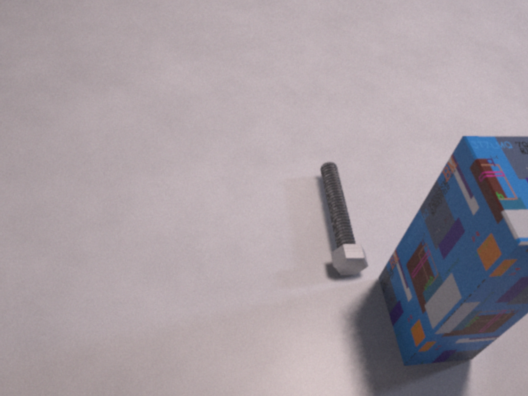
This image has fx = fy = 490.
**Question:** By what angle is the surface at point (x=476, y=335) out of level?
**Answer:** 90°

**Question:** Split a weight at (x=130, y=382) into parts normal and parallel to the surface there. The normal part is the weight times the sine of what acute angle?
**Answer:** 90°

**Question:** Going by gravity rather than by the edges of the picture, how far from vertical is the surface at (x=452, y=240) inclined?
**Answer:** 0°

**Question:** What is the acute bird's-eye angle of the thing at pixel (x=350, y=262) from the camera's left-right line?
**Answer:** 85°

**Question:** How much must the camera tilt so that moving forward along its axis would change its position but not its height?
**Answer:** 51°

